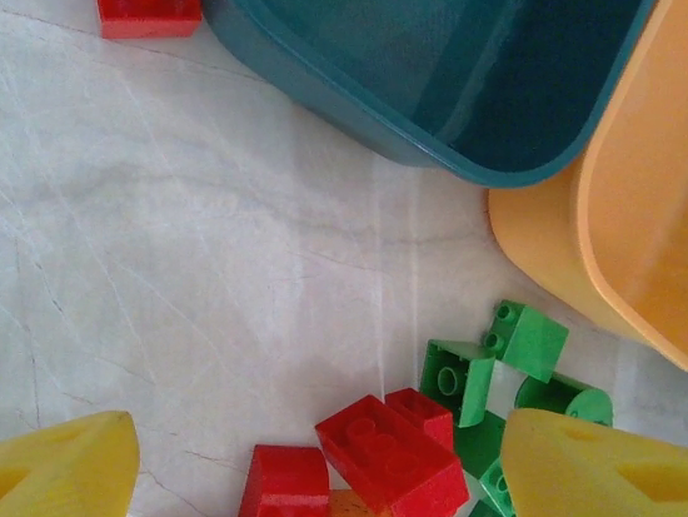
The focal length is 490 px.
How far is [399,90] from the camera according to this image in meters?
0.221

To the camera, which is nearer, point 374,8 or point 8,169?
point 8,169

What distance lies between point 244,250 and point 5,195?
3.41 inches

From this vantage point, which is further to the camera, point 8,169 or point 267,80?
point 267,80

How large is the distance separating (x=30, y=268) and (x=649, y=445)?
0.181m

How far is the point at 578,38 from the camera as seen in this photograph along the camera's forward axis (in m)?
0.216

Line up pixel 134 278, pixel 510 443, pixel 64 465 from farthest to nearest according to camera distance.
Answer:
pixel 134 278 > pixel 510 443 > pixel 64 465

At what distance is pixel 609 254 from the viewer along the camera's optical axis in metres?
0.299

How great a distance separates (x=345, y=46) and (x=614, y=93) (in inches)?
4.27

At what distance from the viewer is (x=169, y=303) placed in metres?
0.188

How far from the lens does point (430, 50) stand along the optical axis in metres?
0.226

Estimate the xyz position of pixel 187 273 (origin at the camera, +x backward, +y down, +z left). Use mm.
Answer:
(-190, 6, 62)

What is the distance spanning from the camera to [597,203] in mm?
289

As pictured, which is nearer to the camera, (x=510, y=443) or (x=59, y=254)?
(x=510, y=443)

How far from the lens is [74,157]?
16.7cm

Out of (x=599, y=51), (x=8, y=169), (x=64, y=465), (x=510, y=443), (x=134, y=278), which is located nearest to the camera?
(x=64, y=465)

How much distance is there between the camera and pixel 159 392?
0.191 meters

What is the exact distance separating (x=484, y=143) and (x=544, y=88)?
0.109ft

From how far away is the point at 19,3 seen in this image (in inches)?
6.06

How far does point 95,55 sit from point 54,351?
0.350 feet

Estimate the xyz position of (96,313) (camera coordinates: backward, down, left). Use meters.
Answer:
(-0.177, 0.020, 0.092)

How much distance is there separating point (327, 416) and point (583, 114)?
0.165 metres

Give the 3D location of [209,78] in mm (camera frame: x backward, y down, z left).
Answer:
(-185, -69, 52)
